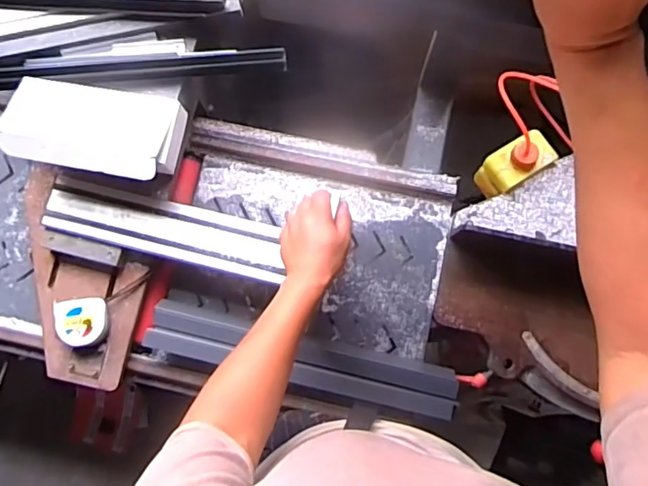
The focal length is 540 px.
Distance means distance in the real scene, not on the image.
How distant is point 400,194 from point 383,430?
0.396 meters

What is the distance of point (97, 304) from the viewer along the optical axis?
2.556 ft

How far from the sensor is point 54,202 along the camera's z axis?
2.555 ft

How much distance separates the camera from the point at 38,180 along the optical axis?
82.5 cm

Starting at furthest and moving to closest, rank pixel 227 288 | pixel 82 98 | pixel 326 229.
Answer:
pixel 227 288, pixel 82 98, pixel 326 229

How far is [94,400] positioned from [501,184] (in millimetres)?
1231

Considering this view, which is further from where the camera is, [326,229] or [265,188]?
[265,188]

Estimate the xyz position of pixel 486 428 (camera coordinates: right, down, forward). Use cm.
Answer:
(33.7, 38.4, 112.6)

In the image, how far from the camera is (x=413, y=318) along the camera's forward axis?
81.7 centimetres

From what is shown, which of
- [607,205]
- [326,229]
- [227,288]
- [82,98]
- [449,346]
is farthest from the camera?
[449,346]

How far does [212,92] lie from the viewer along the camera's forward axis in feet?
2.955

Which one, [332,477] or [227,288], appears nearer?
[332,477]

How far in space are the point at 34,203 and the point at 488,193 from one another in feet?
2.333

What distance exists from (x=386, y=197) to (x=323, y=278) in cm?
26.7

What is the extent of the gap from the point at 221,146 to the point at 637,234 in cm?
64.0

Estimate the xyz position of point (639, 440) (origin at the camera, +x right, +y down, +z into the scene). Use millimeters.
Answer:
(189, 118, 325)

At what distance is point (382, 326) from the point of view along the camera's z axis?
32.25 inches

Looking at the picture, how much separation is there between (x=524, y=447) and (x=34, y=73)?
1.128m

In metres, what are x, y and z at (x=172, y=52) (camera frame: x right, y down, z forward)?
(-0.214, -0.269, 0.769)

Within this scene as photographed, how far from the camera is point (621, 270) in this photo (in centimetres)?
36.2

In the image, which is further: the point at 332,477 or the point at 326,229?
the point at 326,229

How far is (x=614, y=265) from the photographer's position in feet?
1.197

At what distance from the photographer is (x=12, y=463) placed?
1506 millimetres
